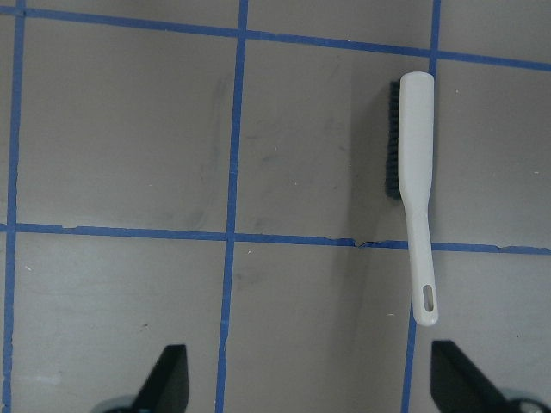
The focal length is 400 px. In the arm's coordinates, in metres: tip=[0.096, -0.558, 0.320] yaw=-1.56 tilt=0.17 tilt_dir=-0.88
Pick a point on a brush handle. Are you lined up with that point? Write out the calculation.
Brush handle: at (416, 122)
Spot straight below the gripper: (255, 256)
Gap right in the image ~ 0.176 m
Gap up in the image ~ 0.148 m
Image right, in the arm's axes = (cos(yaw), sin(yaw)) = (cos(-1.56), sin(-1.56)) = (0.011, -1.000)
Image up, in the arm's axes = (-sin(yaw), cos(yaw)) = (1.000, 0.011)
Move = gap right * image right + gap up * image up = 0.176 * (0.011, -1.000) + 0.148 * (1.000, 0.011) = (0.150, -0.174) m
Target = tip + move = (0.096, -0.558) + (0.150, -0.174) = (0.246, -0.732) m
Distance to move = sqrt(0.150**2 + (-0.174)**2) = 0.230 m
Lined up (within 0.02 m)? 0.230 >= 0.02, so no
